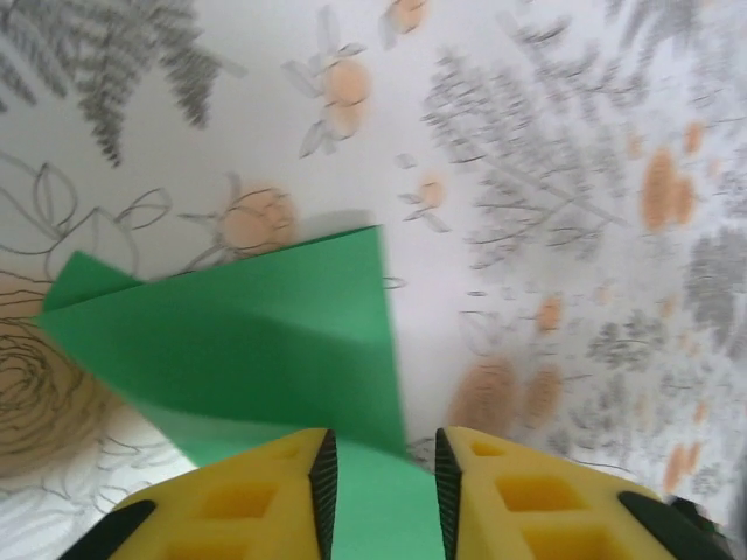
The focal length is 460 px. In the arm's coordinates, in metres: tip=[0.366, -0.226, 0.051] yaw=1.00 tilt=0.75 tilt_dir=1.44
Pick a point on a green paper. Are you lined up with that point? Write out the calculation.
Green paper: pixel (239, 355)
Where the gripper would land if lowered vertically: (295, 392)
Error right in the picture ≈ -0.014 m
Error up in the picture ≈ 0.013 m
Picture right, in the arm's axes = (cos(yaw), sin(yaw)) = (cos(1.00), sin(1.00)) = (0.540, 0.841)
Picture up, in the arm's axes = (-sin(yaw), cos(yaw)) = (-0.841, 0.540)
Move = error right × picture right + error up × picture up = -0.014 × (0.540, 0.841) + 0.013 × (-0.841, 0.540) = (-0.018, -0.005) m
Goal = tip + move = (0.366, -0.226) + (-0.018, -0.005) = (0.348, -0.231) m
Distance to move = √((-0.018)² + (-0.005)²) = 0.019 m
Lined up (within 0.02 m)? 0.019 < 0.02, so yes
